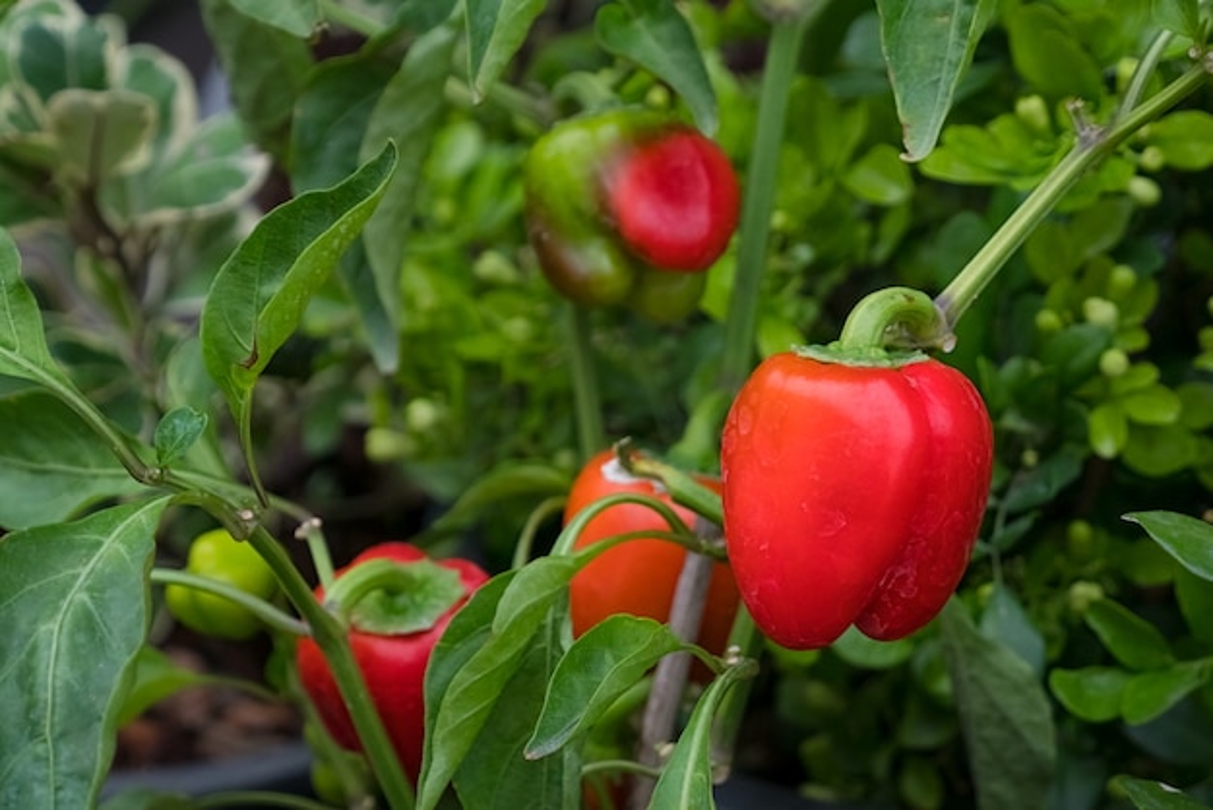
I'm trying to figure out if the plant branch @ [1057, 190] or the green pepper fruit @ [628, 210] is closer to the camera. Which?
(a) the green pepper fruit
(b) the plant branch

(b) the plant branch

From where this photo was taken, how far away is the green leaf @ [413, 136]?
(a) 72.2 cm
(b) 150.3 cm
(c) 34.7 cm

(a) 72.2 cm

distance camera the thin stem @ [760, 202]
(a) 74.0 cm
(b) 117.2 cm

(a) 74.0 cm

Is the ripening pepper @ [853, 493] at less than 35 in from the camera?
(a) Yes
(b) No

(a) Yes

